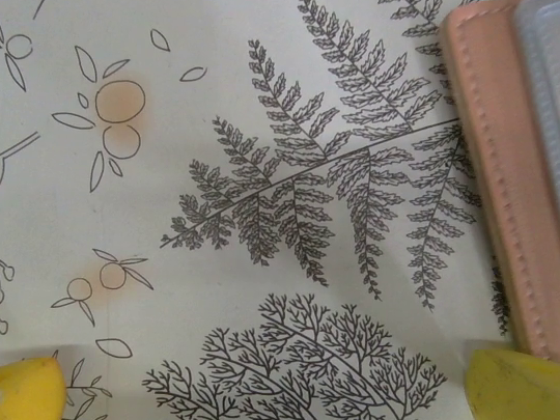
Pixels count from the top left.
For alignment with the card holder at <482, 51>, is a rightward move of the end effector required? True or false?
true
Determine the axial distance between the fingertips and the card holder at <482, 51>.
3.1 cm forward.
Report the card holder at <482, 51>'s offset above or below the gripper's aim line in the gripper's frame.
6.8 cm up.
